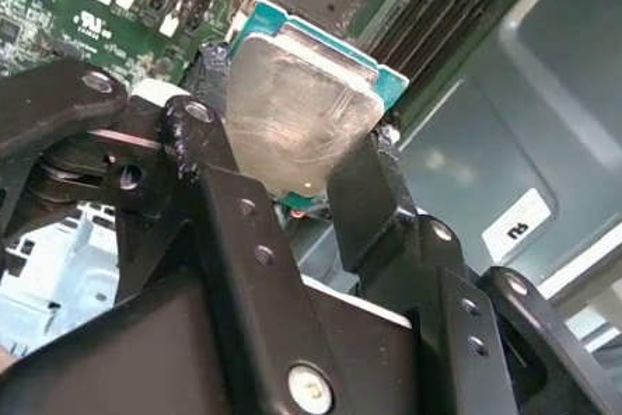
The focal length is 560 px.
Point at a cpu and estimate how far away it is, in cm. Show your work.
Pixel: (300, 115)
Endpoints: (228, 71), (351, 143)
Size in the image = √((351 − 228)² + (143 − 71)²) = 143 px
Real size ≈ 3.9 cm
Distance = focal length × real size / size in the image = 560 × 3.9 / 143 = 15.3 cm
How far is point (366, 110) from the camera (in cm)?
14.4
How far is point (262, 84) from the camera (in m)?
0.141
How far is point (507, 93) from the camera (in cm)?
26.0
